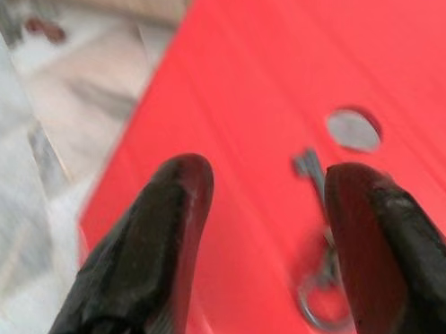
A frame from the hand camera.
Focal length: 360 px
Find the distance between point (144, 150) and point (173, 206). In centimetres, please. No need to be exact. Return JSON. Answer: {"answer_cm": 14}
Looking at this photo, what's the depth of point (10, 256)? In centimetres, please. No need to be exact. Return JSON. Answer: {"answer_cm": 64}
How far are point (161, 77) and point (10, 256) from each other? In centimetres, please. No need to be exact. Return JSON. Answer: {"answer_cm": 57}
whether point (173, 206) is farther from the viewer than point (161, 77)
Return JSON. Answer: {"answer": false}
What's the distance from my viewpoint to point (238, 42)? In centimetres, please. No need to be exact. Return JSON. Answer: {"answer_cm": 22}
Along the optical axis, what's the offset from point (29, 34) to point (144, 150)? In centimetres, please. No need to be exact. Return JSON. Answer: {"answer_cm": -66}
